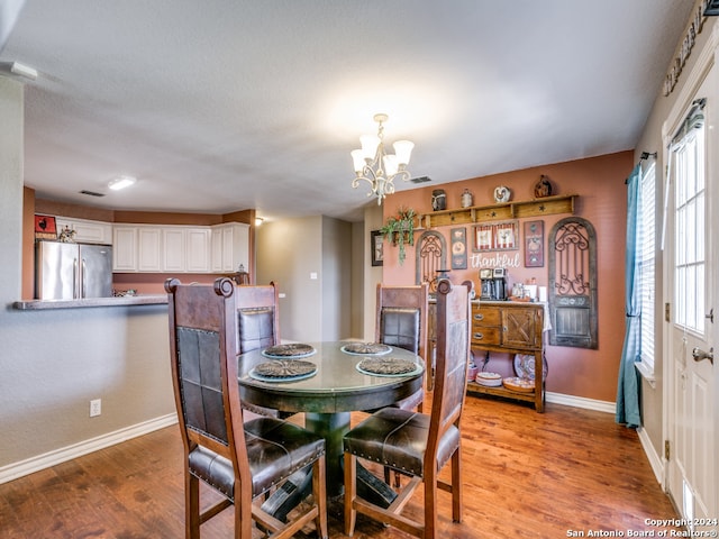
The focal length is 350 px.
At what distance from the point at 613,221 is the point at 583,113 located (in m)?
1.26

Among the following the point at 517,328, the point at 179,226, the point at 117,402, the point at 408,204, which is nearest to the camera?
the point at 117,402

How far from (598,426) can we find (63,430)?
3972 millimetres

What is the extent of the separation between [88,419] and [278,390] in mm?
1887

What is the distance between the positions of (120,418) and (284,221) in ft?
15.7

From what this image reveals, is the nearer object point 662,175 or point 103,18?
point 103,18

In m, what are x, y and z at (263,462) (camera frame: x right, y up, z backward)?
(-0.37, -0.75, -1.37)

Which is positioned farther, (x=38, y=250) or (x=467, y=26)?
(x=38, y=250)

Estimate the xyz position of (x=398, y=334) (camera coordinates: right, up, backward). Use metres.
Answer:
(0.28, -0.46, -2.53)

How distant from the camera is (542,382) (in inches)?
128

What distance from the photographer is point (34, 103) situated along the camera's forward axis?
2.41 meters

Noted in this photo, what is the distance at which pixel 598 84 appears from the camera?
2.15m

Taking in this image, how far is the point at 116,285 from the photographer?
6.08 m

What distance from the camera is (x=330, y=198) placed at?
5.12m

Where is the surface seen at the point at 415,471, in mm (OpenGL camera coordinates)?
(231, -838, -1468)

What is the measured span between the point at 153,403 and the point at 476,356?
3178mm

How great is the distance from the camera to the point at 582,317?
341 centimetres

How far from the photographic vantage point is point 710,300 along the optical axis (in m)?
1.39

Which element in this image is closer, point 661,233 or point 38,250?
point 661,233

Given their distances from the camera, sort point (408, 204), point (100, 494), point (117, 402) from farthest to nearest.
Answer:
point (408, 204) > point (117, 402) > point (100, 494)

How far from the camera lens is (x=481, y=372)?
385cm

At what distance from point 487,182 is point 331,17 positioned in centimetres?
286

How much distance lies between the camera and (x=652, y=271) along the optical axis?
98.4 inches
